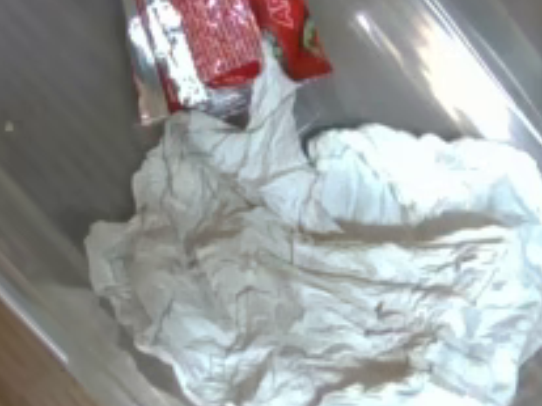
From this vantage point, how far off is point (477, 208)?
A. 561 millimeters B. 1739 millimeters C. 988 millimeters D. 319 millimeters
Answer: D. 319 millimeters
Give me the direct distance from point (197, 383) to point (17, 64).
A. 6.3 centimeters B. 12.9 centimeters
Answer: B. 12.9 centimeters
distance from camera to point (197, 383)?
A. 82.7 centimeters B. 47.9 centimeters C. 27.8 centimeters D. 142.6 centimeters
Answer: C. 27.8 centimeters
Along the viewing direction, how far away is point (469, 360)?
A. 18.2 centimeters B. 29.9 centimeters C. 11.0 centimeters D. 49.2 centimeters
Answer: B. 29.9 centimeters
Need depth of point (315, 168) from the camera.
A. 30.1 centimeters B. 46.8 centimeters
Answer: A. 30.1 centimeters
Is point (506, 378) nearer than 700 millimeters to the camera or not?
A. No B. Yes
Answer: B. Yes
